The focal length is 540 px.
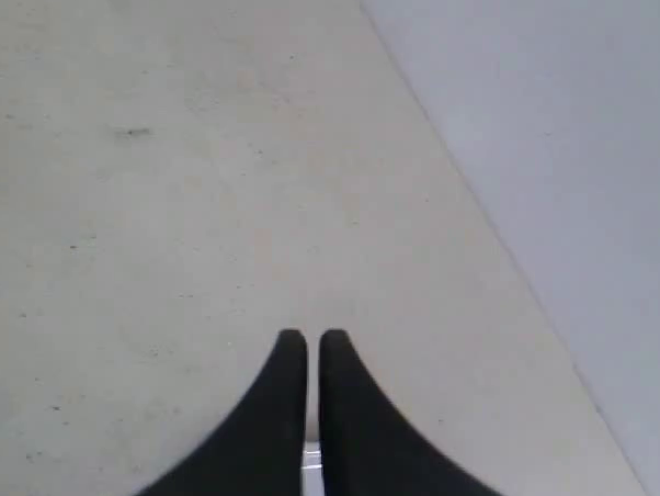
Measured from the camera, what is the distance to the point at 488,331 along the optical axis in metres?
0.583

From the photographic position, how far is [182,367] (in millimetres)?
320

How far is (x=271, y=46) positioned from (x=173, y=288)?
18.9cm

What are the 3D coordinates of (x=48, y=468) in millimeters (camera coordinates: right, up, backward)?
(-135, -105, -266)

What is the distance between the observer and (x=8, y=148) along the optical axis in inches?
10.21

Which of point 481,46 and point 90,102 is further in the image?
point 481,46

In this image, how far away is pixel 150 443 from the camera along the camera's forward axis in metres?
0.304

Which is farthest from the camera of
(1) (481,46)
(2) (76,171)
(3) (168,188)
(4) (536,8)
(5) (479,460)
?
(5) (479,460)

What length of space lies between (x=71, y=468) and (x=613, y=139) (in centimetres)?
45.7

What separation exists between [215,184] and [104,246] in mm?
82

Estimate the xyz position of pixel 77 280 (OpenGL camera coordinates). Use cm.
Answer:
(-13.0, -1.7, -27.9)

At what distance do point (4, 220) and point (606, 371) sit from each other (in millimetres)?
719

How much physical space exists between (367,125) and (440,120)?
3.94 inches

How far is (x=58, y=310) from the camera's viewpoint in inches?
10.71

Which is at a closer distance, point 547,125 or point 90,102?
point 90,102

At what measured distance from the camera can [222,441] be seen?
7.5 cm

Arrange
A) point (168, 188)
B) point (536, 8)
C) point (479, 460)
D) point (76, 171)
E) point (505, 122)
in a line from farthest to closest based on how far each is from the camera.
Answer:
point (479, 460) → point (505, 122) → point (536, 8) → point (168, 188) → point (76, 171)

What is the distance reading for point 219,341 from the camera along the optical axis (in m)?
0.339

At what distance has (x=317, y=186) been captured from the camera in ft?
1.347

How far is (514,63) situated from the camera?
1.453 feet

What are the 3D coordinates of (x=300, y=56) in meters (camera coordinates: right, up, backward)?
(-0.022, 0.146, -0.407)

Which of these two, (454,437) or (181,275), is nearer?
(181,275)

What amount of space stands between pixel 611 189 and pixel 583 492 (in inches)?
17.66
